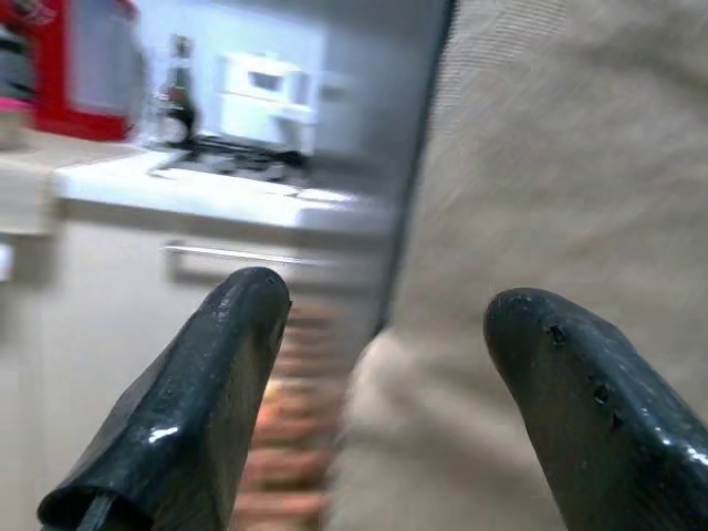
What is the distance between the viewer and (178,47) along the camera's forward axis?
0.951 meters

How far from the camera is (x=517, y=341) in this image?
0.091 meters

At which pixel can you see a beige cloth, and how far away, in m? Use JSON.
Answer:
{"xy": [553, 165], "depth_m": 0.186}

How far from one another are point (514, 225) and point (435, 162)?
0.044 m

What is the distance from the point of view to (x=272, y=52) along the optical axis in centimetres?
100.3

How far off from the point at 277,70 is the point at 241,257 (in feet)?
1.357

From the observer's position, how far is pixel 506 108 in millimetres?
181

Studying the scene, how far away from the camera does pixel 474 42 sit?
0.589 feet

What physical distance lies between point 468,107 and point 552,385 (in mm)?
140

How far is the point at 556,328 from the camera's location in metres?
0.077

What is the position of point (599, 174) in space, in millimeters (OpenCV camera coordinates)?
(105, -38, 188)

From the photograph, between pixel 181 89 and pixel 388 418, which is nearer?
pixel 388 418

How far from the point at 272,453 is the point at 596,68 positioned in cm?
38.3

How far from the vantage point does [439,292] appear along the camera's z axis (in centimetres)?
20.7

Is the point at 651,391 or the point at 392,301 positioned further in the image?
the point at 392,301

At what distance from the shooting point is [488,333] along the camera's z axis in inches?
4.21

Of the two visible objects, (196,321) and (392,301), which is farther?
(392,301)

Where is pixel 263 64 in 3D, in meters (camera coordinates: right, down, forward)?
(-0.169, -0.383, 0.851)
